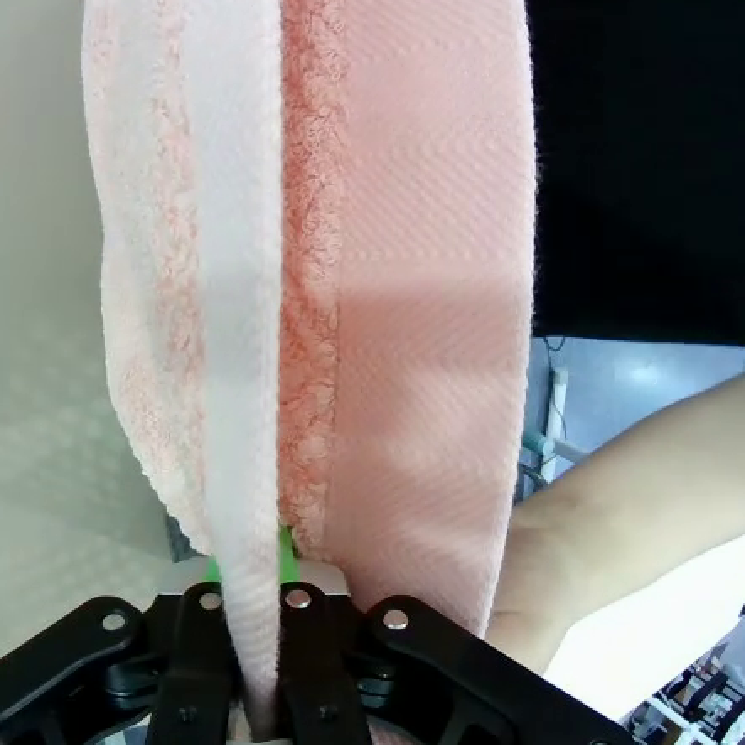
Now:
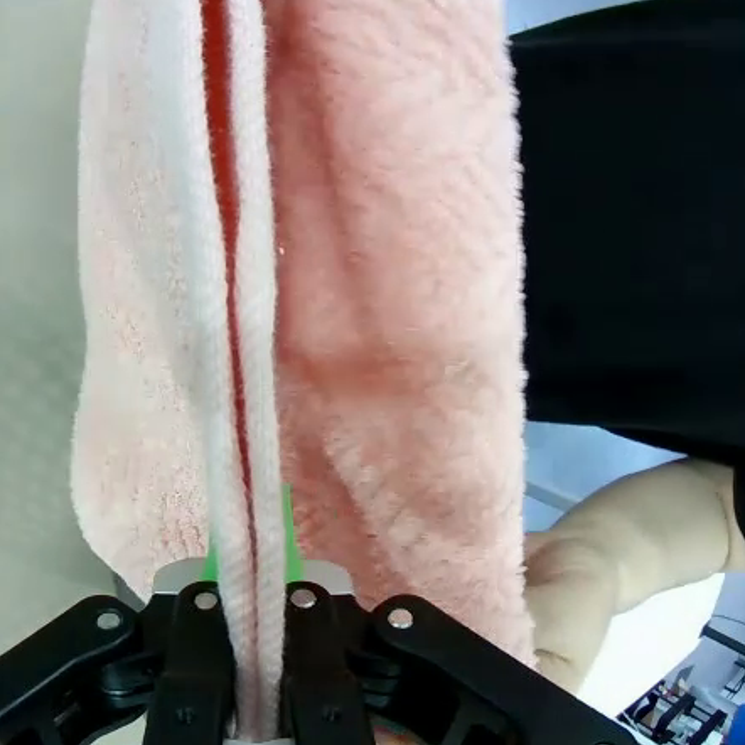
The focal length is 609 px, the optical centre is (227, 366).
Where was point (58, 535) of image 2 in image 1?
[109, 498]
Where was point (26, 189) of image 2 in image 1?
[75, 142]
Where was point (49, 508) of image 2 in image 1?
[100, 470]
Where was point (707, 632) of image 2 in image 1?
out of view
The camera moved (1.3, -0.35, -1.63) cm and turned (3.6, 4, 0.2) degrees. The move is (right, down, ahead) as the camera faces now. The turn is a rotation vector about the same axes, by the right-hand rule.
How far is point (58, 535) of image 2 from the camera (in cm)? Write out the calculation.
Same point in image 1: (109, 498)
Lens distortion: too large to triangulate
Depth ≈ 51.5 cm
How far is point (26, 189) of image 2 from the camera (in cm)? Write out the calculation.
Same point in image 1: (75, 142)
Lens distortion: too large to triangulate
Depth ≈ 46.1 cm
